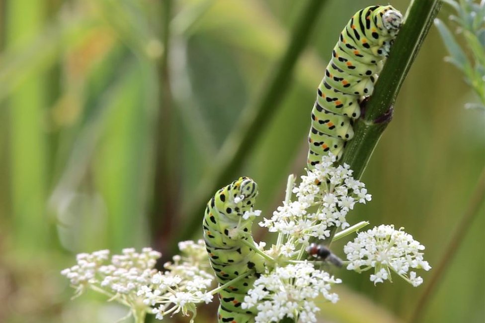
(1) how long is the thing, the white flower cluster at (x=146, y=278)
Solution: 31mm
